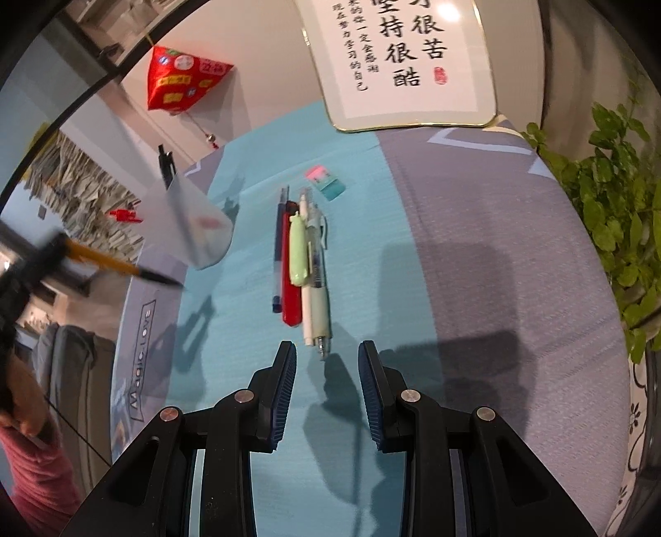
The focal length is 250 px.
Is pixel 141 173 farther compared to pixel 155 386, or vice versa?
pixel 141 173

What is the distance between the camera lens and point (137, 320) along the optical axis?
0.932 feet

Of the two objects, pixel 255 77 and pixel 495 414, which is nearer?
pixel 495 414

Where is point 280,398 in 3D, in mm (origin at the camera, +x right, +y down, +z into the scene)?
(-17, 41, 81)

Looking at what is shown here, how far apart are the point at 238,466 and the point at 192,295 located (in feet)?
0.791

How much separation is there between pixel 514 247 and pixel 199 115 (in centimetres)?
72.6

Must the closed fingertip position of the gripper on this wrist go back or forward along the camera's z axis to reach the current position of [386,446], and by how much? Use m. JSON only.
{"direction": "back", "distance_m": 0.062}

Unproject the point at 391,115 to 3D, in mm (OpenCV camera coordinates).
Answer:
(68, -180, 226)

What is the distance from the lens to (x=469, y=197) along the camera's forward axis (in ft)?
0.563

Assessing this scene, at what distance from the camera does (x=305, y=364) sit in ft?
0.554

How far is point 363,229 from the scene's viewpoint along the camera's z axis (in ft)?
0.649

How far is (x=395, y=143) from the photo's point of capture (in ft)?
0.740

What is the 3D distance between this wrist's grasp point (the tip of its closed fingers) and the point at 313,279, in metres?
0.068

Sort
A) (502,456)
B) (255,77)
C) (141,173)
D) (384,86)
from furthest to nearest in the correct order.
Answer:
1. (141,173)
2. (255,77)
3. (384,86)
4. (502,456)

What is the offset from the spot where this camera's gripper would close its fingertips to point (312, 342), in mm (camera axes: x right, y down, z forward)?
(-12, 5, 42)

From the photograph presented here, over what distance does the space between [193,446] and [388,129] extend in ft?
0.997

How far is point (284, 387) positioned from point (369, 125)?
0.271 meters

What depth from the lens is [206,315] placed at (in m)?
0.229

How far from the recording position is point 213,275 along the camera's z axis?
0.815ft

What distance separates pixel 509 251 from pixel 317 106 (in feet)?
1.132

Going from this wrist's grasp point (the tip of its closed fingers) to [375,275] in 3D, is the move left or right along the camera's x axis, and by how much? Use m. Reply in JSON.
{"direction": "right", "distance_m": 0.032}

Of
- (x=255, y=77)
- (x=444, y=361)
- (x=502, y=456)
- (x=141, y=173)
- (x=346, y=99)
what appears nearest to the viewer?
(x=502, y=456)

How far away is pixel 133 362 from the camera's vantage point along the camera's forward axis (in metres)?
0.254

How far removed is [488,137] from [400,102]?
0.323 feet

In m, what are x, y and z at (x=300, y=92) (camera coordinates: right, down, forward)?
(-0.066, -0.452, 0.481)

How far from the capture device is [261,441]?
6.3 centimetres

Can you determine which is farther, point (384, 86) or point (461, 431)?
point (384, 86)
